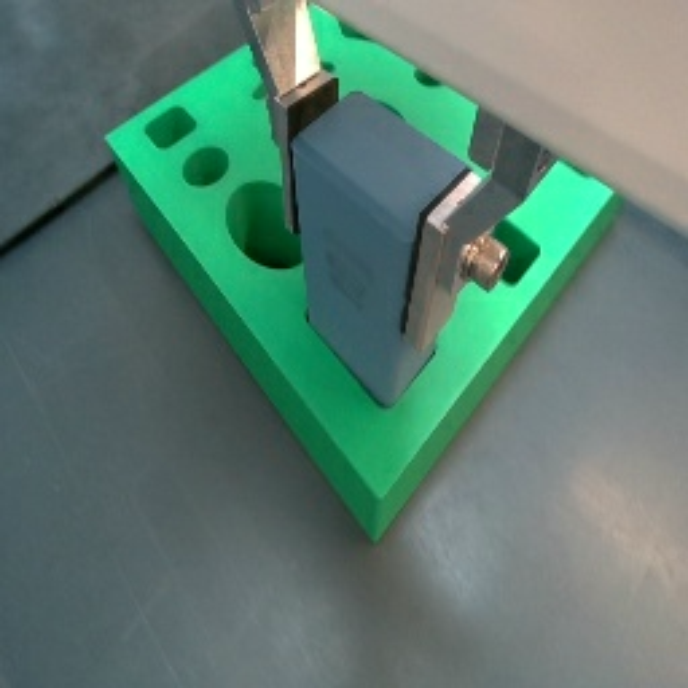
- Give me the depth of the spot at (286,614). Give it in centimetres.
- The distance between the lens and the spot at (286,614) is 18.5cm.
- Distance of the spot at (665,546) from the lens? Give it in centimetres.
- The estimated depth of the spot at (665,546) from the camera is 19.0cm.
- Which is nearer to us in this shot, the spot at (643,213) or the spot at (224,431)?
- Between the spot at (643,213) and the spot at (224,431), the one that comes first in depth is the spot at (224,431).
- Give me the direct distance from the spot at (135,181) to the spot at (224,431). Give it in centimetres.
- The real-world distance between the spot at (135,181) and the spot at (224,431) is approximately 12.0cm.
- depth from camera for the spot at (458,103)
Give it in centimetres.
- The range from the camera to the spot at (458,103) is 24.9cm.
